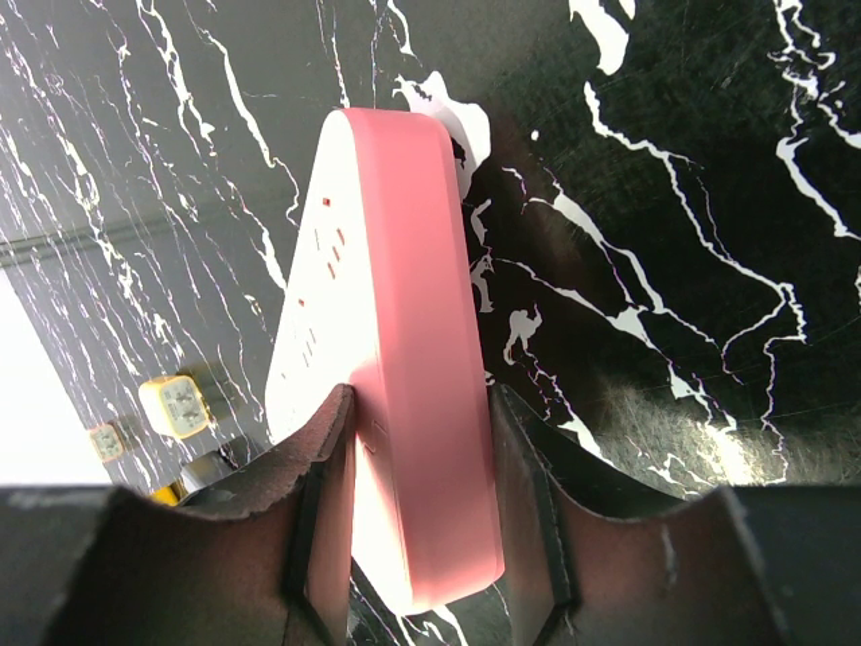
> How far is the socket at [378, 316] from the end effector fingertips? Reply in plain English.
I estimate 34 millimeters.
